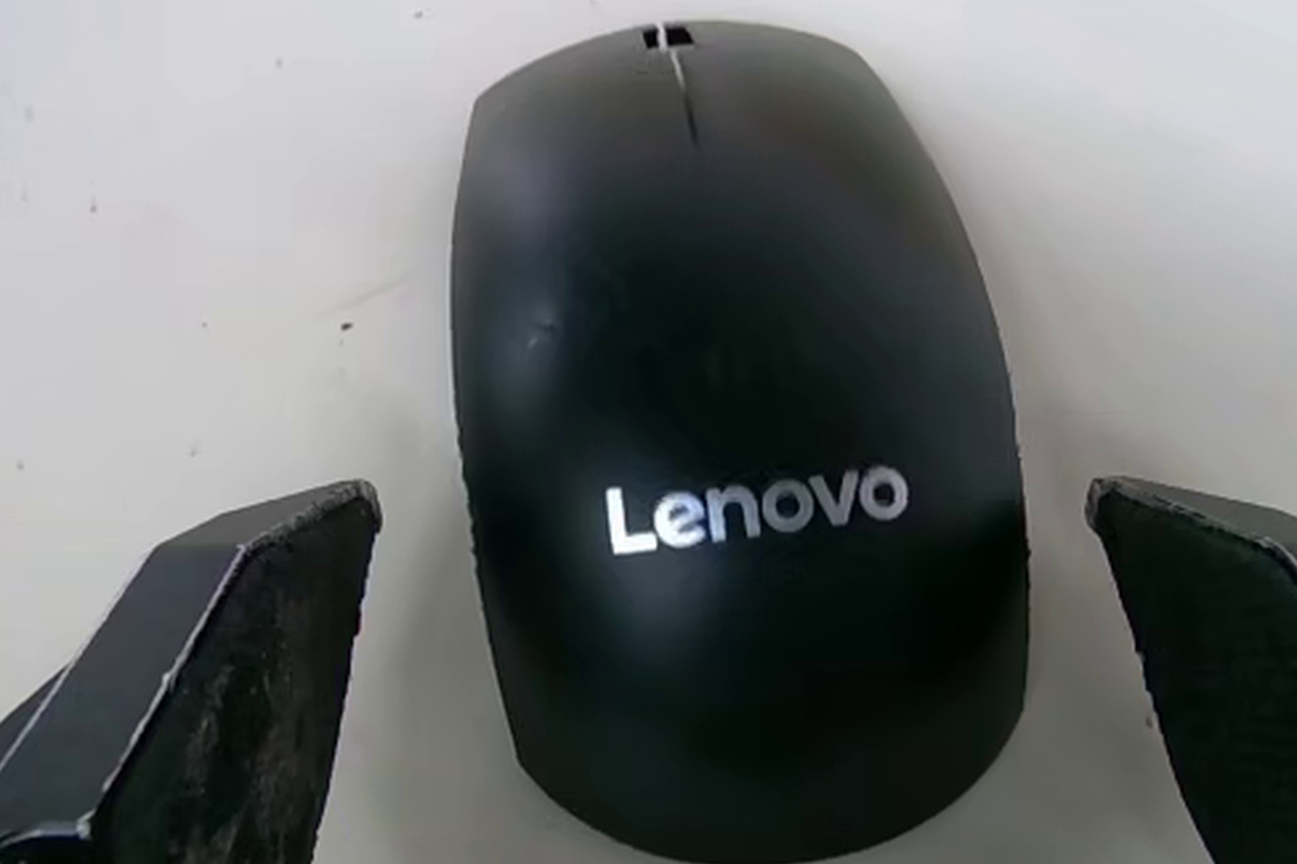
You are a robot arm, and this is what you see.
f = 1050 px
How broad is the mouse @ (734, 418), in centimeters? 5.5
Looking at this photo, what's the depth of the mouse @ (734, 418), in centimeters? 9.5
